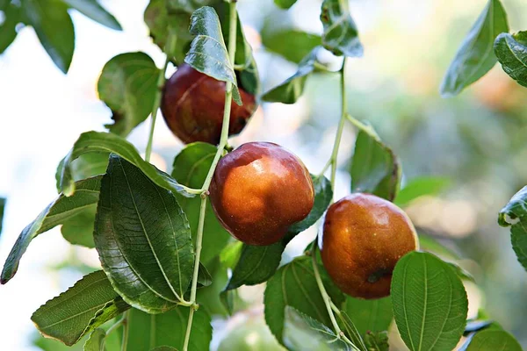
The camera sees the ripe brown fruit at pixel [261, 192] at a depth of 33 cm.
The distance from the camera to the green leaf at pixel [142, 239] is 31 cm.
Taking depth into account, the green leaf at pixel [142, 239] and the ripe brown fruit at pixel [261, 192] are 4 cm apart.
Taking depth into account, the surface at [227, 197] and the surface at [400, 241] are 7 cm apart.
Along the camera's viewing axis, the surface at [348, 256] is 35 cm out.
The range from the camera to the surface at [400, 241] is 35 cm.
